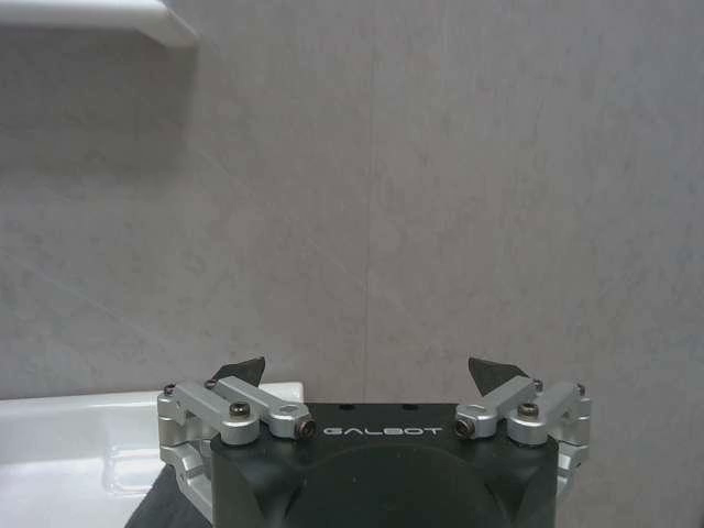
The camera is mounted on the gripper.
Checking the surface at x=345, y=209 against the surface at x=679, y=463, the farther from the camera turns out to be the surface at x=679, y=463.
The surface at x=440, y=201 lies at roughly 46.1 cm from the camera.
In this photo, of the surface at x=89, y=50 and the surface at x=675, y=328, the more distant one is the surface at x=675, y=328.
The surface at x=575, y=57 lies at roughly 42.5 cm from the camera.
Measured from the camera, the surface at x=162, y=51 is 38.4 cm away.
